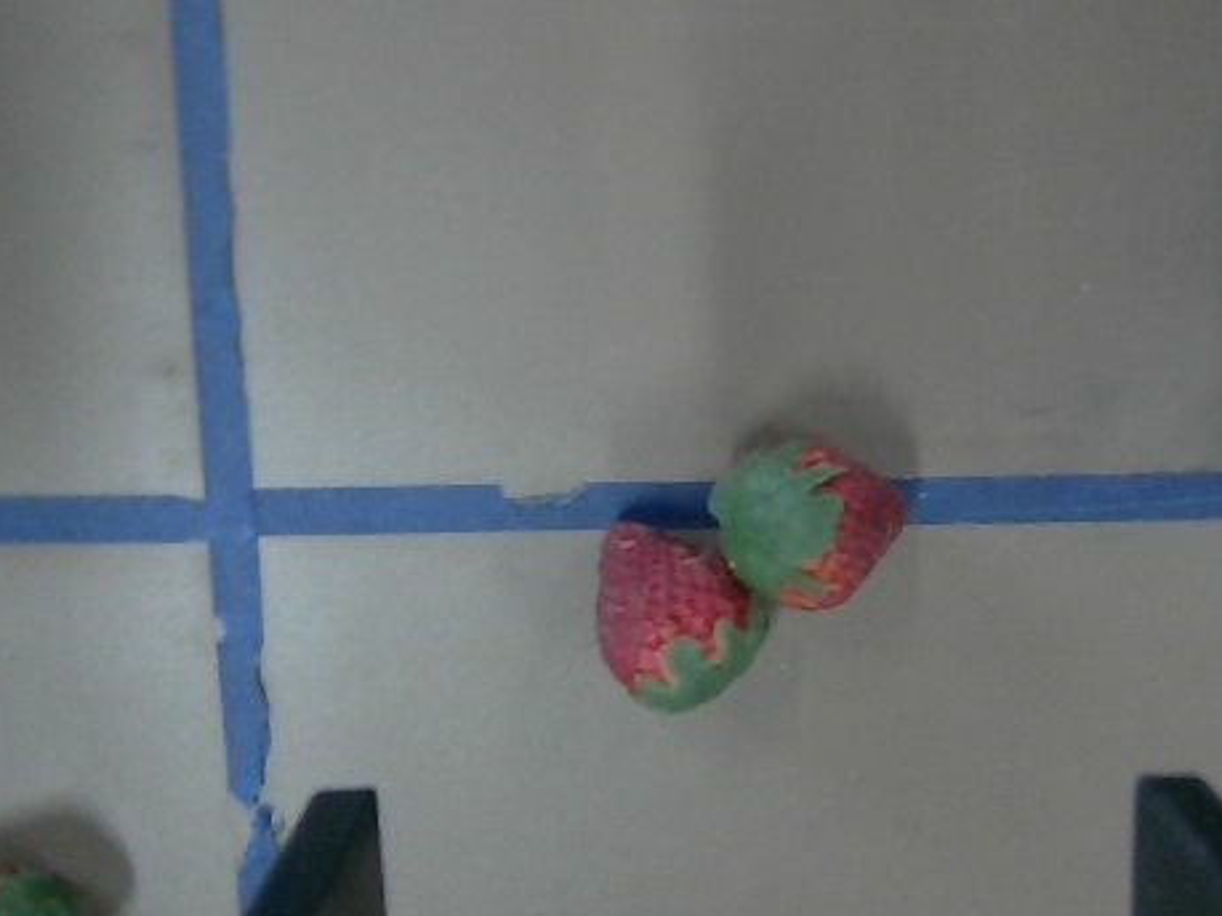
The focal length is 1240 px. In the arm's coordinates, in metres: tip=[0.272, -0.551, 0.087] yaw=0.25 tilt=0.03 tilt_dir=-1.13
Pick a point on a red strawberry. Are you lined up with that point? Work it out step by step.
Red strawberry: at (685, 629)
Where the gripper would land: (726, 645)
Error right in the picture ≈ -0.008 m
Error up in the picture ≈ 0.003 m
Picture right, in the arm's axes = (cos(yaw), sin(yaw)) = (cos(0.25), sin(0.25)) = (0.969, 0.247)
Picture up, in the arm's axes = (-sin(yaw), cos(yaw)) = (-0.247, 0.969)
Move = error right · picture right + error up · picture up = -0.008 · (0.969, 0.247) + 0.003 · (-0.247, 0.969) = (-0.008, 0.001) m
Target = tip + move = (0.272, -0.551) + (-0.008, 0.001) = (0.264, -0.550) m
Length of the move = √((-0.008)² + 0.001²) = 0.008 m
Lined up (within 0.02 m)? 0.008 < 0.02, so yes
